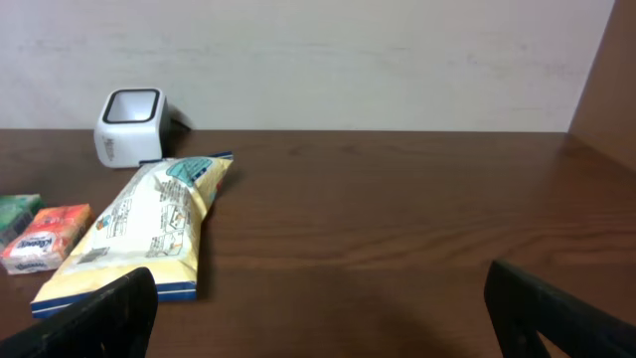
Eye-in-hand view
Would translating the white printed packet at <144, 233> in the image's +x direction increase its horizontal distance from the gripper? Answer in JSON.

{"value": false}

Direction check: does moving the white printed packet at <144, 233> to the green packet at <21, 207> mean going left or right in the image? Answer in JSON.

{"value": "left"}

